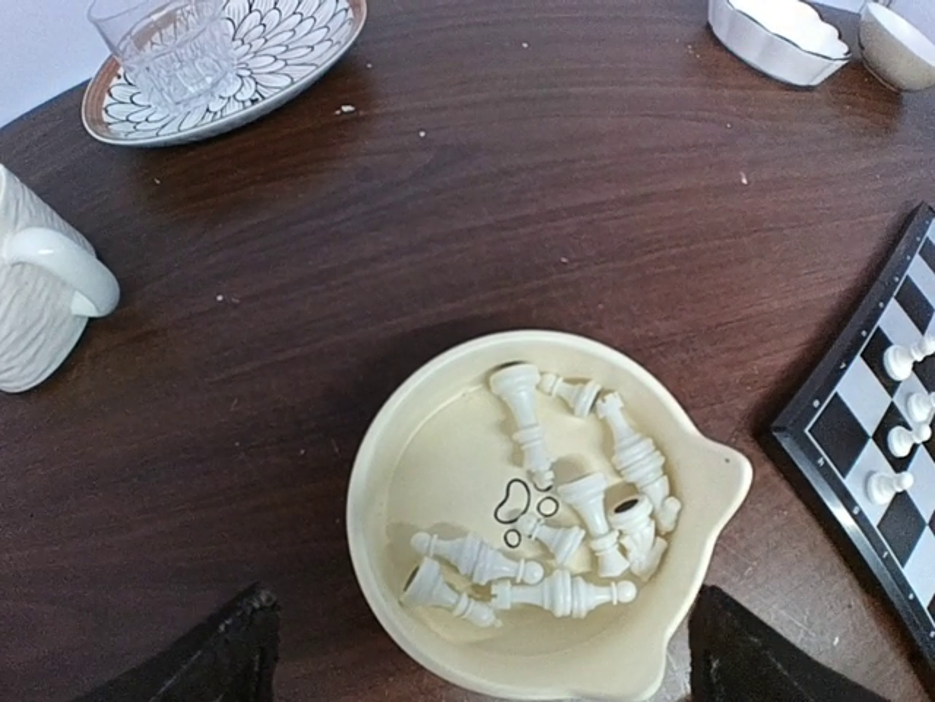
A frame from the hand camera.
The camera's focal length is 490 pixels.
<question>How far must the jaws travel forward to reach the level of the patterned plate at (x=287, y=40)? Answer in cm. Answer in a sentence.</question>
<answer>Looking down the gripper's axis, the fingertips are behind the patterned plate by 29.2cm.</answer>
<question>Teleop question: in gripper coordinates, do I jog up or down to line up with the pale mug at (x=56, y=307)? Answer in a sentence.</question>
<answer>In the end effector's frame, pointing straight at the pale mug at (x=56, y=307) requires the gripper to move up.</answer>
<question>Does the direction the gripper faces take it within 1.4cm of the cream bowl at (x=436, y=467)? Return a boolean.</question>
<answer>False</answer>
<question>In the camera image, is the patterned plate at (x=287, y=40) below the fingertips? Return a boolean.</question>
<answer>False.</answer>
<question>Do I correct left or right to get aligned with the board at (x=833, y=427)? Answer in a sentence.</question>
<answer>To reach the board, the hand has to go right.</answer>
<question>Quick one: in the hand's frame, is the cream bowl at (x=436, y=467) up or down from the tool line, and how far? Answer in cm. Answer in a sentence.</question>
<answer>The up/down offset of the cream bowl at (x=436, y=467) from the tool axis, in the tool frame, is 2.4cm down.</answer>
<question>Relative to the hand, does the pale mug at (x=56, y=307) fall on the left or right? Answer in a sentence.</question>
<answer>The lateral correction needed for the pale mug at (x=56, y=307) is to the left.</answer>
